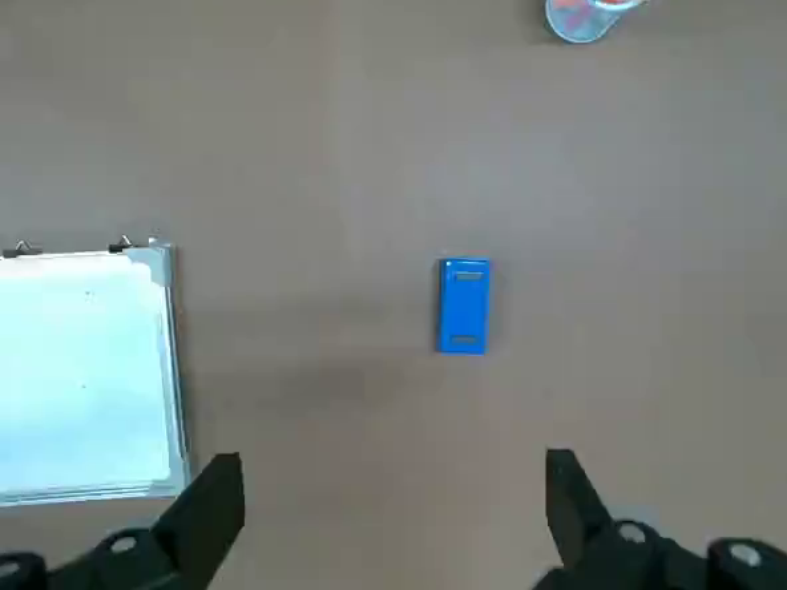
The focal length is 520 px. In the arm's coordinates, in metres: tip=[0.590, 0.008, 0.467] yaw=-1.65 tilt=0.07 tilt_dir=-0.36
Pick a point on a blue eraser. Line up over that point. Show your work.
Blue eraser: pixel (465, 278)
Spot straight below the gripper: (414, 300)
Error right in the picture ≈ 0.058 m
Error up in the picture ≈ 0.027 m
Picture right, in the arm's axes = (cos(yaw), sin(yaw)) = (cos(-1.65), sin(-1.65)) = (-0.079, -0.997)
Picture up, in the arm's axes = (-sin(yaw), cos(yaw)) = (0.997, -0.079)
Move = error right · picture right + error up · picture up = 0.058 · (-0.079, -0.997) + 0.027 · (0.997, -0.079) = (0.022, -0.060) m
Goal = tip + move = (0.590, 0.008) + (0.022, -0.060) = (0.612, -0.052) m
Length of the move = √(0.022² + (-0.060)²) = 0.064 m
Lined up already (within 0.02 m)? 0.064 ≥ 0.02, so no
